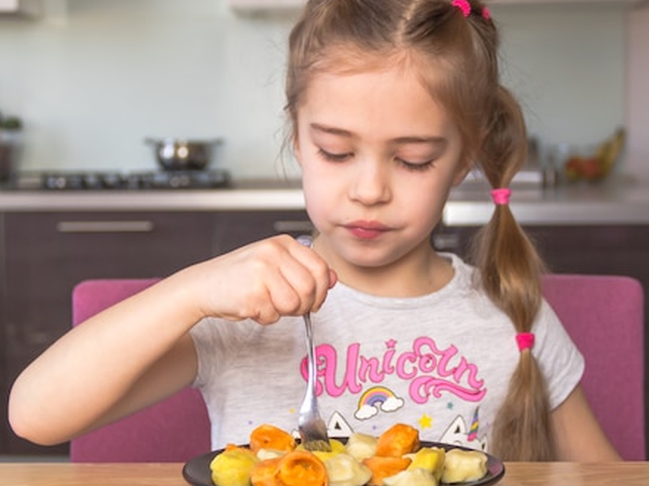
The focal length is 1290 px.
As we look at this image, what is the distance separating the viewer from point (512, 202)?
3.01 m

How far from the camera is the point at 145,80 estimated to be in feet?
12.2

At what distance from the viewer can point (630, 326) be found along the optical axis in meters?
1.48

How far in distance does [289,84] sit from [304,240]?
0.18m

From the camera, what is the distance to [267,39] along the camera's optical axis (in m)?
3.66

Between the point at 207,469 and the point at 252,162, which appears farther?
the point at 252,162

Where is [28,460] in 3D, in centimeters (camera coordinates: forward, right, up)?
(321, -74, -54)

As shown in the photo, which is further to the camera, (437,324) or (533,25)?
(533,25)

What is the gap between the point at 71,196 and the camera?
3148mm

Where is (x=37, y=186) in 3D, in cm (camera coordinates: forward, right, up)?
(342, -76, 15)

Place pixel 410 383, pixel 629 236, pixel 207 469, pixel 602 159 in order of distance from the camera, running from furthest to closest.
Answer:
1. pixel 602 159
2. pixel 629 236
3. pixel 410 383
4. pixel 207 469

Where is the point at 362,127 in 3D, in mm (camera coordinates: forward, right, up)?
(1207, 35, 108)

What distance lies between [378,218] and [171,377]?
0.84ft

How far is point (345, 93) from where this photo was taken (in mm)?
1238

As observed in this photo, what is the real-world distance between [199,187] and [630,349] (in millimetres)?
1940

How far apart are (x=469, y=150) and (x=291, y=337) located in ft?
0.90

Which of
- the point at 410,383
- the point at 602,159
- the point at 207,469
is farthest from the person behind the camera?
the point at 602,159

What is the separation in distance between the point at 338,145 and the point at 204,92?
2559 millimetres

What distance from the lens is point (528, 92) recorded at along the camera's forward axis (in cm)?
353

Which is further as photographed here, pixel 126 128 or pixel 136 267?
pixel 126 128

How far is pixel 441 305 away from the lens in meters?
1.42

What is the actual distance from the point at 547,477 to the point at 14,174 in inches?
114

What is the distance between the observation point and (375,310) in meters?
1.39
